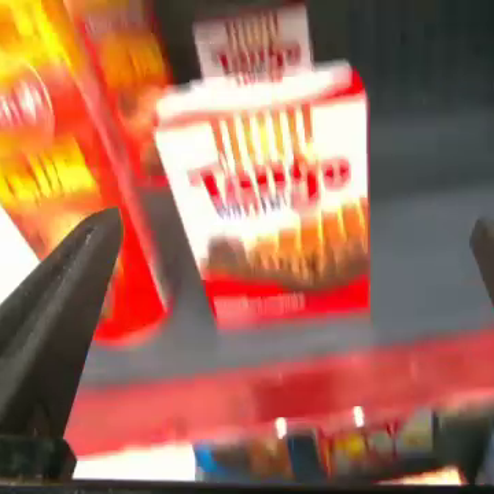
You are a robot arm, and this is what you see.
longest side of the wafer box at (x=262, y=143) (meters) = 0.139
required jaw opening for the wafer box at (x=262, y=143) (meters) = 0.096
